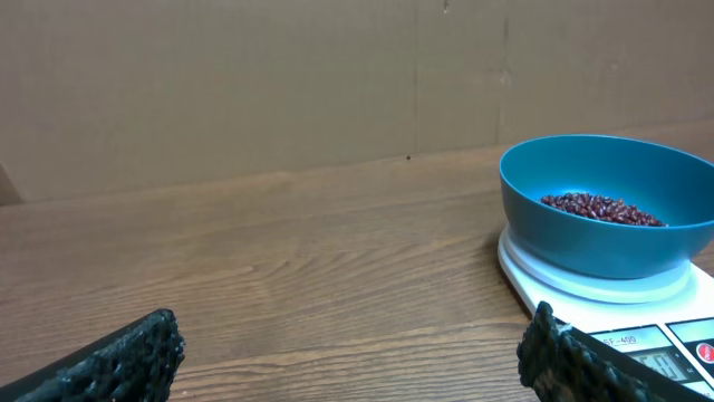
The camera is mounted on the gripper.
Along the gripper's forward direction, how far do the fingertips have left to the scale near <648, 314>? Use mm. 135 millimeters along the approach axis.
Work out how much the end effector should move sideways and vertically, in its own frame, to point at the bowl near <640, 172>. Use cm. Go 26.9 centimeters right and 5.3 centimeters down.
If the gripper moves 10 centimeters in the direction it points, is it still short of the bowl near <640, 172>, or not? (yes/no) Yes.
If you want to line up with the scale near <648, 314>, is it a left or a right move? Pretty sure it's right.
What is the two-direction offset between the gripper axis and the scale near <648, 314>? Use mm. Move 218 millimeters right and 122 millimeters down.
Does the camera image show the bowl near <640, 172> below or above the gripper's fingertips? The bowl near <640, 172> appears above the gripper's fingertips in the camera image.
